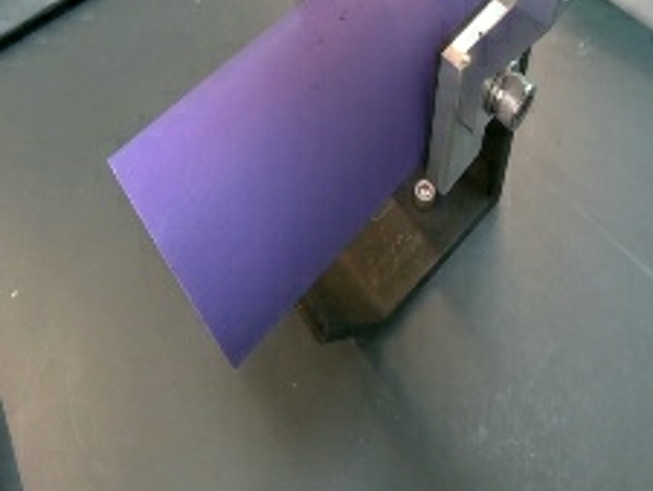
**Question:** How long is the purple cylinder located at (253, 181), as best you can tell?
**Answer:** 9.9 centimeters

